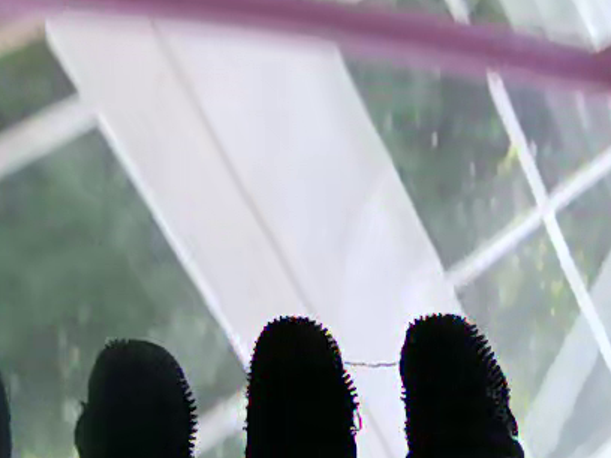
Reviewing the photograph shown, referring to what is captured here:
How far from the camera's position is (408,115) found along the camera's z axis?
0.505 m

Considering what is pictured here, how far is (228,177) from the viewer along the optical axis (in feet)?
1.538

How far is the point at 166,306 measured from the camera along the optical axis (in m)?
0.467

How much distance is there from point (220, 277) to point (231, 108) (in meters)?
0.096

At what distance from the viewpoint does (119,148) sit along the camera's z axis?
0.446 m

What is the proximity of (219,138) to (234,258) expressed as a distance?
6.9 centimetres

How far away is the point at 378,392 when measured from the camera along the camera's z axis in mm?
522

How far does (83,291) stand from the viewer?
1.478 ft

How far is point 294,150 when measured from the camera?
481mm

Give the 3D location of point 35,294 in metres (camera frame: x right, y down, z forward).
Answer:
(-0.142, 0.035, 0.442)

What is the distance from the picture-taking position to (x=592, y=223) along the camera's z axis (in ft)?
1.850

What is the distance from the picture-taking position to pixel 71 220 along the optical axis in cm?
44.3

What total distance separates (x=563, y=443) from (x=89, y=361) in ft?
1.118

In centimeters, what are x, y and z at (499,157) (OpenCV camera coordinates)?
(12.8, -4.6, 53.2)

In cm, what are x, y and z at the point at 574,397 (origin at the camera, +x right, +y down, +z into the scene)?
(19.5, 12.2, 57.6)
